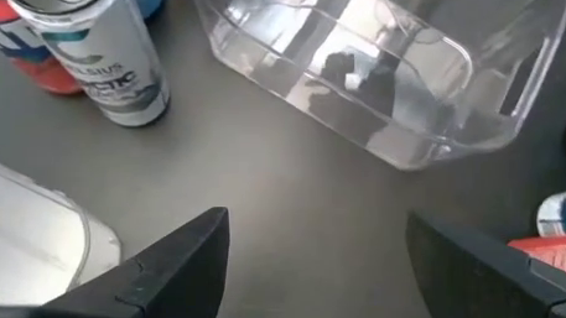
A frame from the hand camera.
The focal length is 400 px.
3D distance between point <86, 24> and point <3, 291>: 22.0 centimeters
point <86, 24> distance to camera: 20.0 centimeters
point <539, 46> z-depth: 28.7 centimeters
